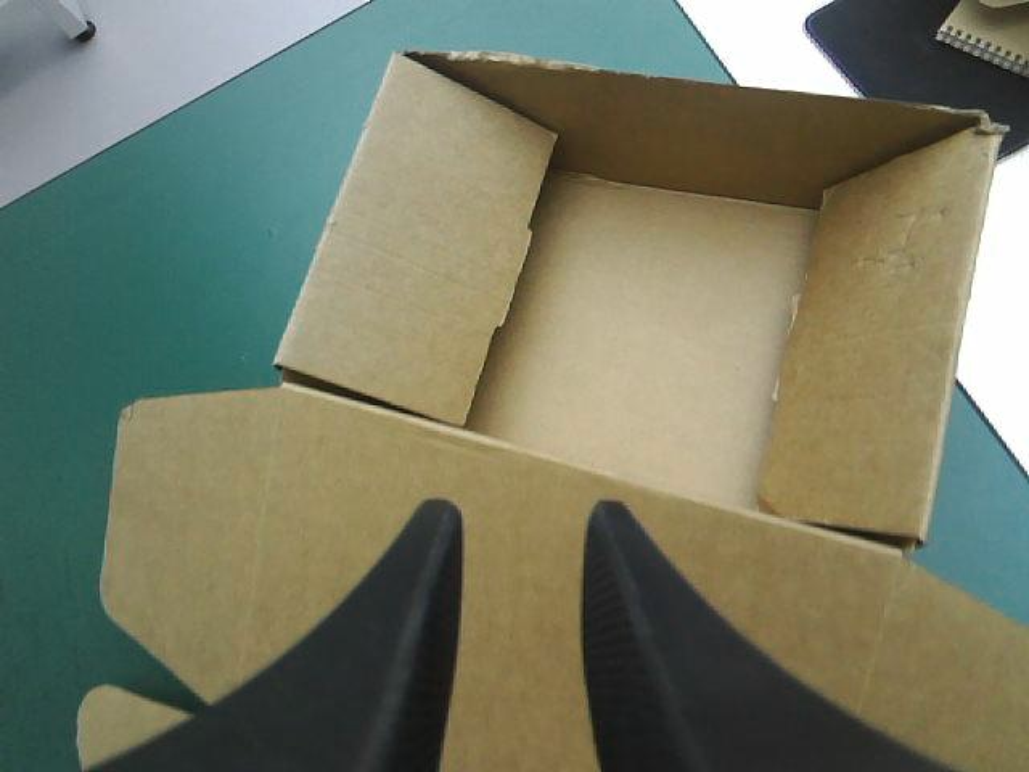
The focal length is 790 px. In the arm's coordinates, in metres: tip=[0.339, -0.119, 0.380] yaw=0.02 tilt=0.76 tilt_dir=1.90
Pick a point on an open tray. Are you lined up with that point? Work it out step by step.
Open tray: pixel (660, 336)
Going straight down, the gripper lands at: (673, 618)
Offset right in the picture ≈ 0.000 m
Offset up in the picture ≈ 0.145 m
Picture right, in the arm's axes = (cos(yaw), sin(yaw)) = (cos(0.02), sin(0.02)) = (1.000, 0.020)
Picture up, in the arm's axes = (-sin(yaw), cos(yaw)) = (-0.020, 1.000)
Move = offset right · picture right + offset up · picture up = 0.000 · (1.000, 0.020) + 0.145 · (-0.020, 1.000) = (-0.003, 0.145) m
New position = tip + move = (0.339, -0.119) + (-0.003, 0.145) = (0.336, 0.026) m
Length of the move = √((-0.003)² + 0.145²) = 0.145 m
Lined up (within 0.02 m)? 0.145 ≥ 0.02, so no
